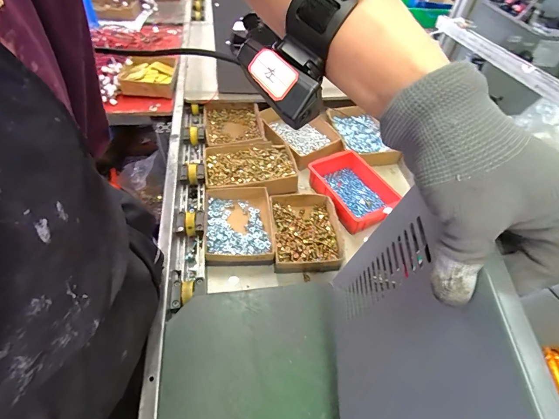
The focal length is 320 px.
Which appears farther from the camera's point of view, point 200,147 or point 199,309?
point 200,147

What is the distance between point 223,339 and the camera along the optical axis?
0.453m

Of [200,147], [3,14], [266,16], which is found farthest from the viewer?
[200,147]

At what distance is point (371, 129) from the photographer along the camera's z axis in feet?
3.008

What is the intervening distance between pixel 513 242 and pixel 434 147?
0.083 metres

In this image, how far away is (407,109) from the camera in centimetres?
17.2

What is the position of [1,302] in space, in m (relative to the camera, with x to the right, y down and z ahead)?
(-0.133, 0.044, 0.153)

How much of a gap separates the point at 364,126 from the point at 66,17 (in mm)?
834

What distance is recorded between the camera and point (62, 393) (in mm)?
265

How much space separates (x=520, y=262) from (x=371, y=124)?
2.649 ft

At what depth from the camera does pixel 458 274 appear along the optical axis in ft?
0.580

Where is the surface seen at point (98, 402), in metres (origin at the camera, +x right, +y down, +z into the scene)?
(-0.171, 0.183, 0.304)

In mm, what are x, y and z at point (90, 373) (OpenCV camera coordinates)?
(-169, 147, 288)

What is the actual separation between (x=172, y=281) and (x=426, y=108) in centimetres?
50.4

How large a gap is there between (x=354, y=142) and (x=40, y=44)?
2.601 ft

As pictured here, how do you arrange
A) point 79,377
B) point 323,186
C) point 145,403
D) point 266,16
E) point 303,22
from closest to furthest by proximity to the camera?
point 303,22, point 266,16, point 79,377, point 145,403, point 323,186

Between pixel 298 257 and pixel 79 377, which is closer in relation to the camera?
pixel 79 377

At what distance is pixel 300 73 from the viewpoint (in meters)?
0.221

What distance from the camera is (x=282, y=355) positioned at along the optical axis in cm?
44.5

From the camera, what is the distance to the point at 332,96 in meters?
0.932

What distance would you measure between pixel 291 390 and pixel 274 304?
0.399 ft

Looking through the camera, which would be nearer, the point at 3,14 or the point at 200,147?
the point at 3,14

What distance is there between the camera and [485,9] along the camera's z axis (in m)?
0.753
